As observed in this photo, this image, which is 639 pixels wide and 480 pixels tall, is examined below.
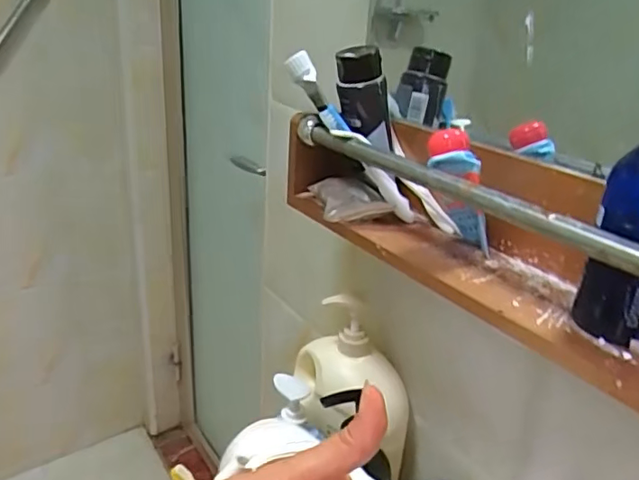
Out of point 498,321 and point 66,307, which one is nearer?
point 498,321

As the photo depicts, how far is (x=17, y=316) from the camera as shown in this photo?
147.2cm

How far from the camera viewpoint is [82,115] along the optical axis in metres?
1.460

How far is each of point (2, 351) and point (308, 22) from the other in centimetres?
114.9

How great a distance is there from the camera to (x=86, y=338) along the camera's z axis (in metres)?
1.566

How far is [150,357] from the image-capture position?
5.280 feet

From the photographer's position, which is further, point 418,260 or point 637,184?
point 418,260

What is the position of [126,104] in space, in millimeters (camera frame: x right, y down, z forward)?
(-511, -360, 1476)

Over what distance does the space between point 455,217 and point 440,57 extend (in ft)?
0.583

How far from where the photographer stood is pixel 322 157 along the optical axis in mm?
567

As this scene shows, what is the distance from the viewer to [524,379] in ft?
1.892

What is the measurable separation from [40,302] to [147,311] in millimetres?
280

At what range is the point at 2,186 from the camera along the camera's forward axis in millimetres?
1387

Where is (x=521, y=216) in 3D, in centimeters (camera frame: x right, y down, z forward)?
(13.7, -1.6, 37.1)

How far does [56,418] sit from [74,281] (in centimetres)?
38.1

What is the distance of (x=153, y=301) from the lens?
5.284ft

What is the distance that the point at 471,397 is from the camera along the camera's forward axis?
618 millimetres

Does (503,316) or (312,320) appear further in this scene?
(312,320)

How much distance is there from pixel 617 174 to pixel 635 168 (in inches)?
0.41

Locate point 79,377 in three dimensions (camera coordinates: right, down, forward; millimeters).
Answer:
(-673, 386, 1565)

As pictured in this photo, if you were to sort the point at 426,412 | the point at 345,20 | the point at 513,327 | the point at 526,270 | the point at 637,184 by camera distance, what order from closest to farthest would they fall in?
the point at 637,184 < the point at 513,327 < the point at 526,270 < the point at 426,412 < the point at 345,20

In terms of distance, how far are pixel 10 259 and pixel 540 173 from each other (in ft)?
4.600

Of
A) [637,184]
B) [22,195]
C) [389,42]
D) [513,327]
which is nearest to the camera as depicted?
[637,184]
